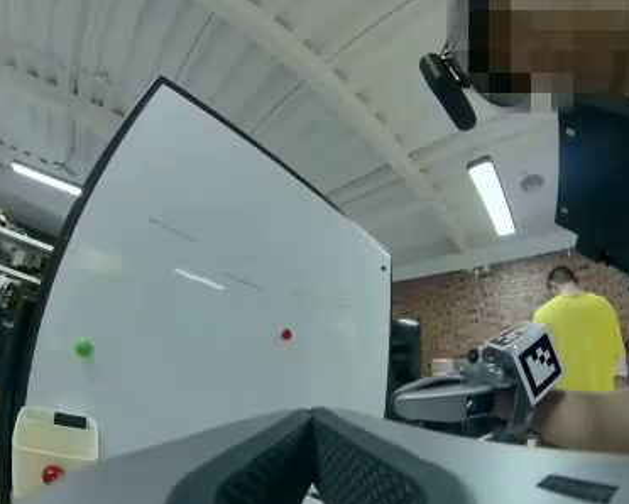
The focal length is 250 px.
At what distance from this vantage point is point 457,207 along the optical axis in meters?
3.40

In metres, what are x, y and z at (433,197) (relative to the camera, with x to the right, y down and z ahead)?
(1.496, -0.714, 3.047)

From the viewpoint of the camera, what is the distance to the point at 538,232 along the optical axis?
125.67 inches

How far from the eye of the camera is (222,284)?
26.46 inches

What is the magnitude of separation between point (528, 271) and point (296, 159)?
3.62 m

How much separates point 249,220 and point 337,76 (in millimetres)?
1908

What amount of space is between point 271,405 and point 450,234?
3755 millimetres

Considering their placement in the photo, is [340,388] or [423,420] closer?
[423,420]

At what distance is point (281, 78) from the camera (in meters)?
2.10

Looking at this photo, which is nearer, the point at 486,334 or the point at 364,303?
the point at 364,303

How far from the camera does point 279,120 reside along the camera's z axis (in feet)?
8.35

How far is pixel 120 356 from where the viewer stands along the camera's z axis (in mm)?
437

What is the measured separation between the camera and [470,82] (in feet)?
0.70

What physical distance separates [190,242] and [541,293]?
13.820 ft

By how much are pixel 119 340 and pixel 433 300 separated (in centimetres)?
433.6

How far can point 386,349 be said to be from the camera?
1.31 metres

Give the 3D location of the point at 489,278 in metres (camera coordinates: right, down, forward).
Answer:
(2.713, 0.357, 3.491)

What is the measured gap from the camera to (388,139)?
2445 millimetres

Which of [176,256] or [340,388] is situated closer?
[176,256]

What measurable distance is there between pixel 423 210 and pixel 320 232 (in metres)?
3.04

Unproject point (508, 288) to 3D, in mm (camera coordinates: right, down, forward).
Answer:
(2878, 482, 3232)

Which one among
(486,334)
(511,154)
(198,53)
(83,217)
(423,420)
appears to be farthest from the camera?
(486,334)

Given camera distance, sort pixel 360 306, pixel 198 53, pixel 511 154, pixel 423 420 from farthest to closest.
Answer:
pixel 511 154, pixel 198 53, pixel 360 306, pixel 423 420
